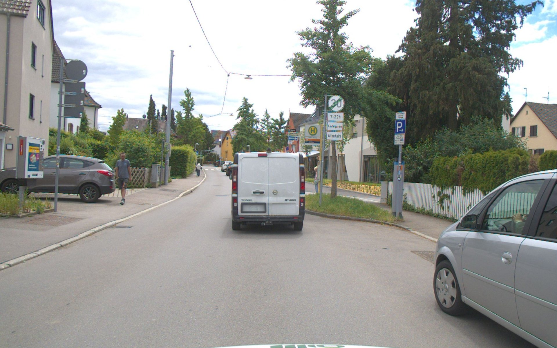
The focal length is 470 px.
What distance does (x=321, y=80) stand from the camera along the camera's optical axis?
18.1 metres

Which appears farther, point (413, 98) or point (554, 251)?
point (413, 98)

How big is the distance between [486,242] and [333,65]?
13713mm

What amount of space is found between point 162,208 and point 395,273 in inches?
483

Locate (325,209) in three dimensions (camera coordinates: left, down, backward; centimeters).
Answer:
(-147, 127, -1632)

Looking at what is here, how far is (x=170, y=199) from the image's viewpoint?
22689 millimetres

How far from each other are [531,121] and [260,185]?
5664 centimetres

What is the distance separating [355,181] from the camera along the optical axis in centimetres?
4022

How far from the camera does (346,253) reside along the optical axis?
8879 mm

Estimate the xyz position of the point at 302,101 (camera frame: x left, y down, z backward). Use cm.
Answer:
(-72, -251, -1765)

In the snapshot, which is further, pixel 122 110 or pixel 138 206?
pixel 122 110

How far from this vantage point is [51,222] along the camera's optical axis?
37.9 ft

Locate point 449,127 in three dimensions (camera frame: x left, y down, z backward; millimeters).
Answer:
(-7763, -1928, -21804)

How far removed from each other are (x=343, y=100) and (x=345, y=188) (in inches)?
870

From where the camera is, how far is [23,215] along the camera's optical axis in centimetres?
1193

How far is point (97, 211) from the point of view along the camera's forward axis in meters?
15.0

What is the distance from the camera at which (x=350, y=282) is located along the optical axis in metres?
6.67

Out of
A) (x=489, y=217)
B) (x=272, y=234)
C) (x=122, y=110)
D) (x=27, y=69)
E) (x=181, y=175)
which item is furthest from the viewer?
(x=181, y=175)

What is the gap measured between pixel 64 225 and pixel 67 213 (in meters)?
1.98

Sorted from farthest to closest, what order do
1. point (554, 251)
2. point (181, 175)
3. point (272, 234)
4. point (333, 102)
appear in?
point (181, 175)
point (333, 102)
point (272, 234)
point (554, 251)

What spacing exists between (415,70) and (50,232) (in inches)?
611

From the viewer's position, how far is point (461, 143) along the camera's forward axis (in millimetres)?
17220

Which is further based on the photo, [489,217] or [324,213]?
[324,213]
